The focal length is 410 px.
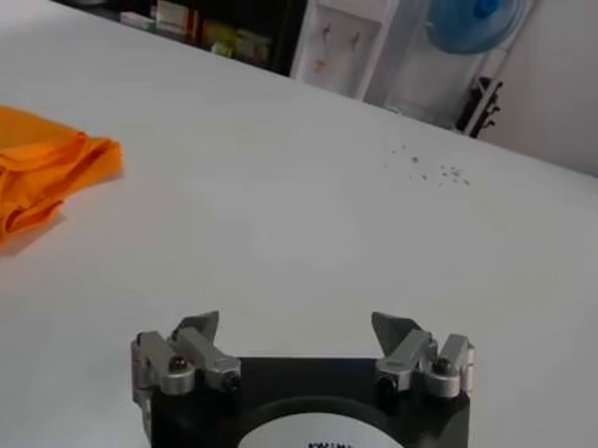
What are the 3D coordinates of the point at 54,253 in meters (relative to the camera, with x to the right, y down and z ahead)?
(-0.168, 0.020, 0.266)

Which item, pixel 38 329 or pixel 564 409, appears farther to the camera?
pixel 564 409

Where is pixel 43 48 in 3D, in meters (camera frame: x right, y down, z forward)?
(-0.334, -0.229, 0.507)

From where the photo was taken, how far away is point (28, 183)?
0.288 metres

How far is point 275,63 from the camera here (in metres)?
1.725

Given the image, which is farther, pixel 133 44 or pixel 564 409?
pixel 133 44

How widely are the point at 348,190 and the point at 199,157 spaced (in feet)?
0.524

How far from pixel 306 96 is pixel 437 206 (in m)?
0.270

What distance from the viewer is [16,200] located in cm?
27.9

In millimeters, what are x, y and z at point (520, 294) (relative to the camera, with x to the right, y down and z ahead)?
(200, 63, 374)

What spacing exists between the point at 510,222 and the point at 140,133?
1.387ft

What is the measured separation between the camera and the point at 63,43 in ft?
1.761

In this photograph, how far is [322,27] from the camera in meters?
1.424

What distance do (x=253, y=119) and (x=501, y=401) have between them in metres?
0.388

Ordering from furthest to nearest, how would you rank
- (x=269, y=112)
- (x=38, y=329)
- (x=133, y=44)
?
(x=133, y=44) > (x=269, y=112) > (x=38, y=329)

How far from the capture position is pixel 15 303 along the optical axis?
0.230m

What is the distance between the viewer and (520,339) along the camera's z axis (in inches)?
12.90

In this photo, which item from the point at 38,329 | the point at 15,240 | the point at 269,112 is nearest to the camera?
the point at 38,329

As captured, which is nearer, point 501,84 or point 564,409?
point 564,409

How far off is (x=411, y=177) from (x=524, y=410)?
0.287 metres

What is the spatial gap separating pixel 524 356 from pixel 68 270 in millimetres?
336

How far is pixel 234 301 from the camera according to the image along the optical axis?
27.8 centimetres

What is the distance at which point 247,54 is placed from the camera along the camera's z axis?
172.8 centimetres
